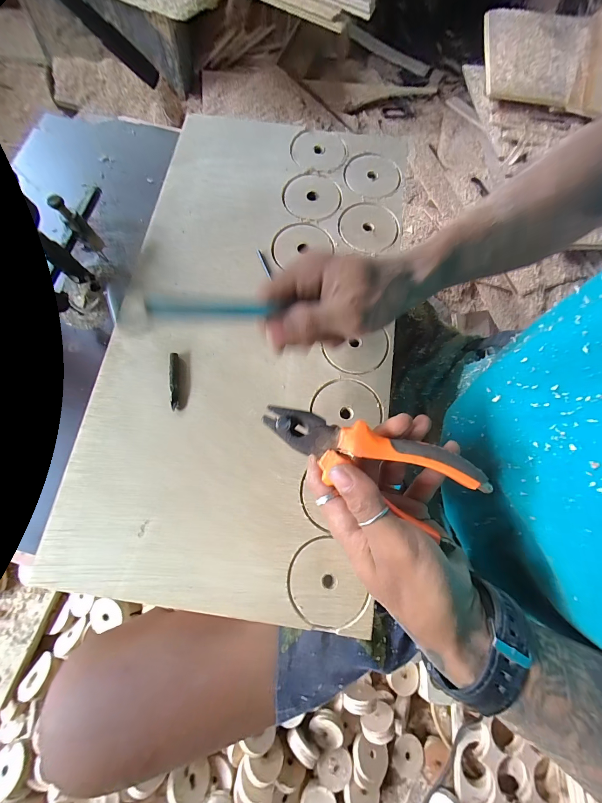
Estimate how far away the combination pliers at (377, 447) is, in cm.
19.4
